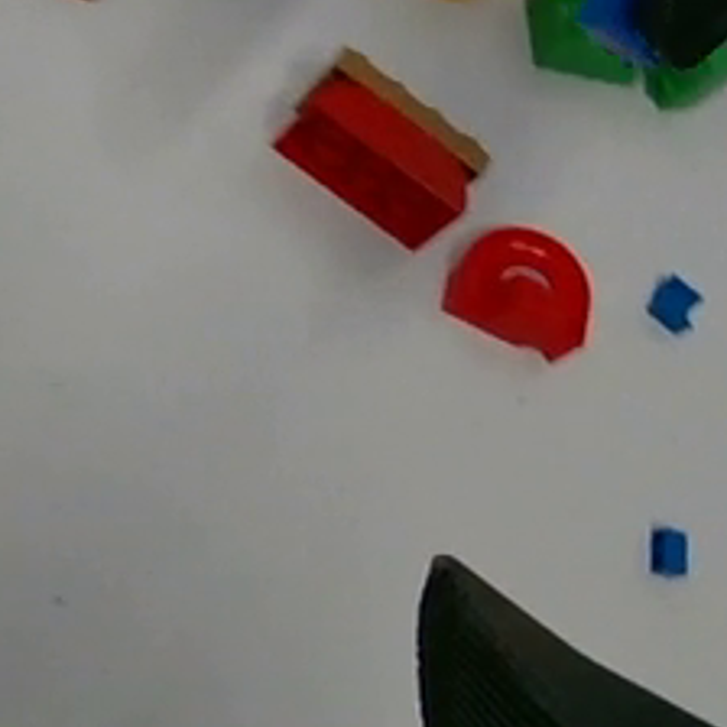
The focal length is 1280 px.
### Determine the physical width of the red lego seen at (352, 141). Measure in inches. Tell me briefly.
To fit around the red lego seen at (352, 141), the fingers should spread 1.5 inches.

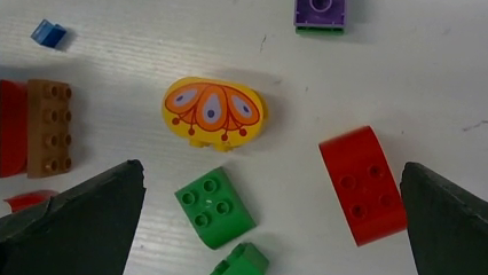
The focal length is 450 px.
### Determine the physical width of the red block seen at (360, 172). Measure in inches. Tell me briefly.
To fit around the red block seen at (360, 172), the fingers should spread 1.2 inches.

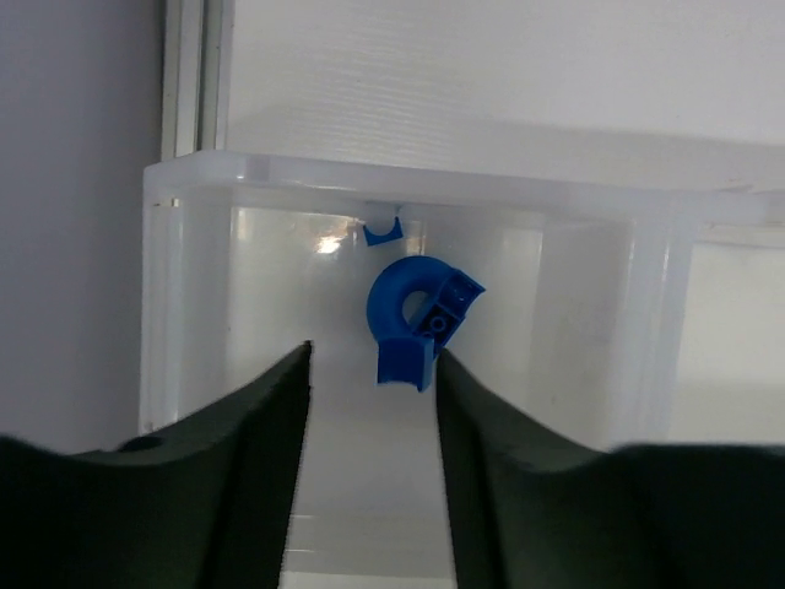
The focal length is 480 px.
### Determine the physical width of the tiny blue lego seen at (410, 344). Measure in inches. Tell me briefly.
To fit around the tiny blue lego seen at (410, 344), the fingers should spread 1.5 inches.

